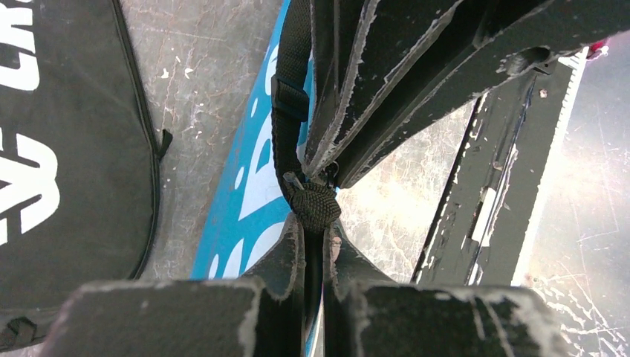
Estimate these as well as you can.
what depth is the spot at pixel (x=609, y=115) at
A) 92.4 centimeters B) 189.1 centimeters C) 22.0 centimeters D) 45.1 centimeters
D
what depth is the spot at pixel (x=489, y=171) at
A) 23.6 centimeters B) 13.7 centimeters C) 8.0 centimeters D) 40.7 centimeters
D
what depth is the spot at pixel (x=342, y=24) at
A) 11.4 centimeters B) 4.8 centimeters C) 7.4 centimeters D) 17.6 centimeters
C
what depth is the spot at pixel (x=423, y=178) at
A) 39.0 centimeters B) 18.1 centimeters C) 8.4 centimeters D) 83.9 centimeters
A
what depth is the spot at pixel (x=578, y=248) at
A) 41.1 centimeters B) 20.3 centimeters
A
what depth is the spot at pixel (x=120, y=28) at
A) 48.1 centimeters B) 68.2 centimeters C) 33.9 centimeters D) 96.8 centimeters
C
